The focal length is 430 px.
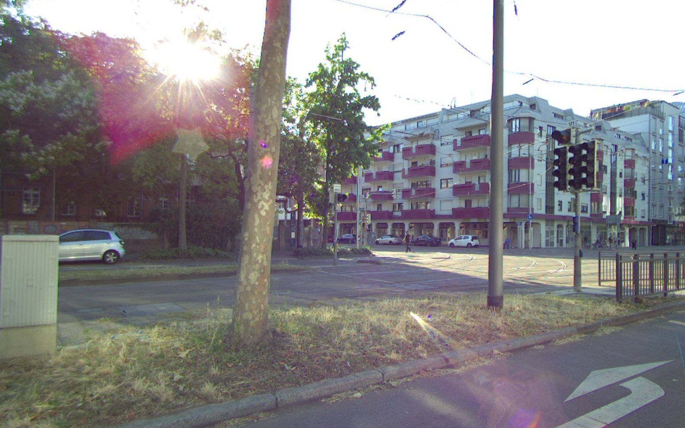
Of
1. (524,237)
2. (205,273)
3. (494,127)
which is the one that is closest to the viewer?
(494,127)

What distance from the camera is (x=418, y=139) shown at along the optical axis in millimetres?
59910

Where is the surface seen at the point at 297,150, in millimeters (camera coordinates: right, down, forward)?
(-2852, -3842, 27252)

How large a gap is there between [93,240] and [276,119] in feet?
59.2

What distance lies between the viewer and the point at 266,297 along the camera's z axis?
9476 mm

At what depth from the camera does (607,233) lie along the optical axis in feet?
199

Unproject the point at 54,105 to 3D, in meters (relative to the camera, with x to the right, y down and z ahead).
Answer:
(-14.96, -5.40, 22.40)

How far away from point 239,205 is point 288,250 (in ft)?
78.7

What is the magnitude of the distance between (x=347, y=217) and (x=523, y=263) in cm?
5019

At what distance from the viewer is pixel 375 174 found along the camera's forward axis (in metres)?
63.3

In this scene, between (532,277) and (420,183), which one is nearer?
(532,277)

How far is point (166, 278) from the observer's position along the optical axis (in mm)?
12883

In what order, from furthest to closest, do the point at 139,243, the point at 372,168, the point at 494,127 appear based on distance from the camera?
the point at 372,168 > the point at 139,243 > the point at 494,127

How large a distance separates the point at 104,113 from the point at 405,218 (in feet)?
151

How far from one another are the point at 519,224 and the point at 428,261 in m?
32.5

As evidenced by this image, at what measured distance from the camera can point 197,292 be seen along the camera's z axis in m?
10.1

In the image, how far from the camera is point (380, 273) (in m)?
15.3

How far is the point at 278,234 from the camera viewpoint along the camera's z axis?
3076 cm

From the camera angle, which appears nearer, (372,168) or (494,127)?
(494,127)

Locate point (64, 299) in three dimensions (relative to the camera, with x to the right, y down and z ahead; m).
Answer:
(-5.84, 1.73, 8.95)

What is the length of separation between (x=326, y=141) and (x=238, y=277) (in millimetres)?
24198

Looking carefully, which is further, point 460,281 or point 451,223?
point 451,223

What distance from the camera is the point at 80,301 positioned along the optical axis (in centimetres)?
878
